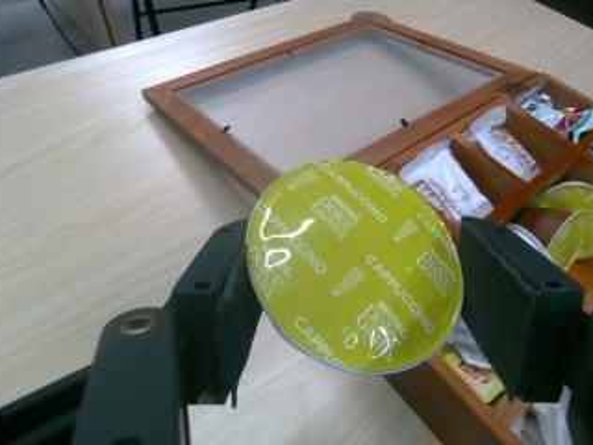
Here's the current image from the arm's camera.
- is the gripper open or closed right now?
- partly closed, gripping something
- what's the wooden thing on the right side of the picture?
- it's a wooden box with compartments and a clear-paneled lid that's flipped open.
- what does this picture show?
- a black gripper is holding a yellow-green cappuccino capsule above a light wood table, next to an open wooden box with packets and more capsules in it.
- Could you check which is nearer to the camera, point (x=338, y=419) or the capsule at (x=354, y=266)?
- the capsule at (x=354, y=266)
